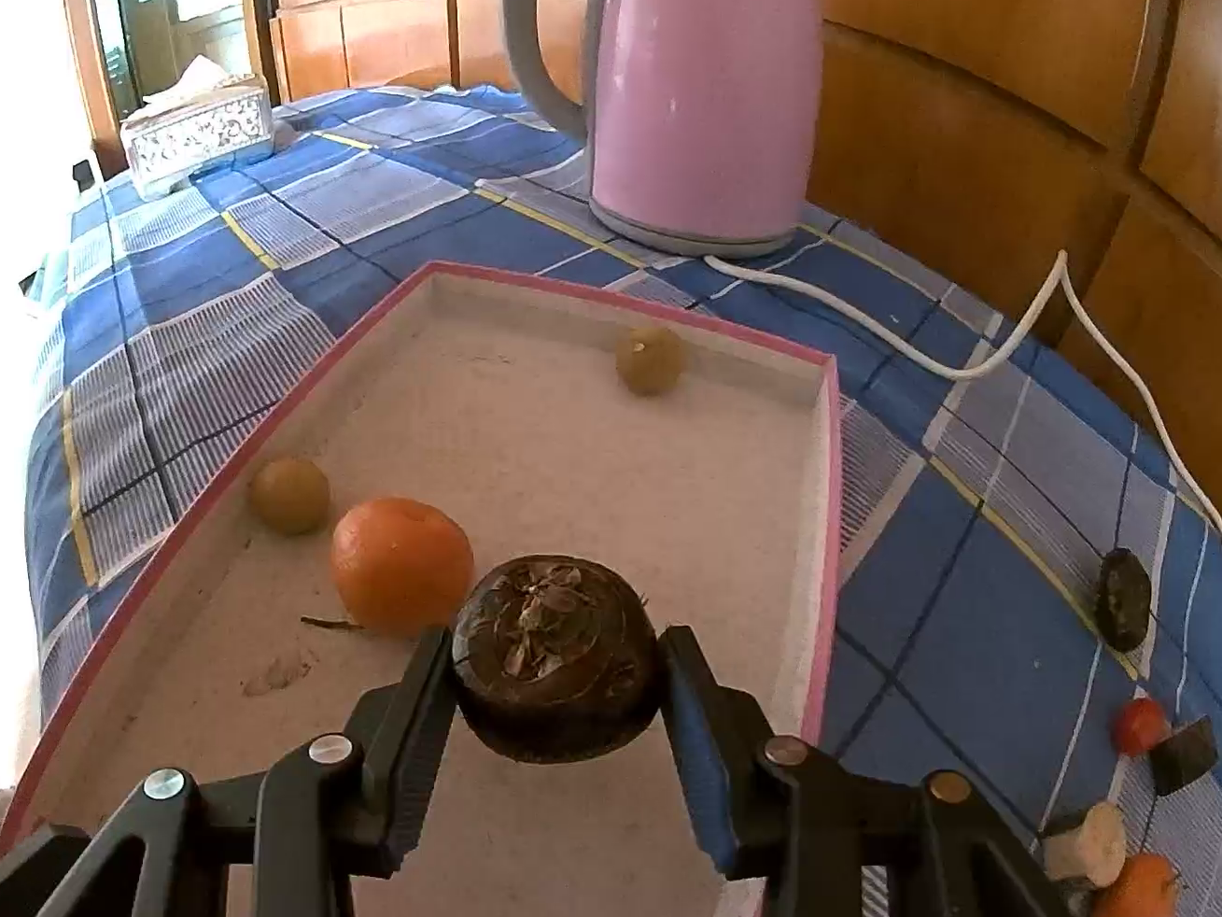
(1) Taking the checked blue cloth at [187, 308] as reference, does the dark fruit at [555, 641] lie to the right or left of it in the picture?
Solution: right
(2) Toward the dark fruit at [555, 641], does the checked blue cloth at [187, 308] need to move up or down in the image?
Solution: down
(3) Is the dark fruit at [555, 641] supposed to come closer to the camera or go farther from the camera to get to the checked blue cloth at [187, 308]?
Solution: farther
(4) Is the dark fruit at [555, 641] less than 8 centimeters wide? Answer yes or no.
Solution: yes
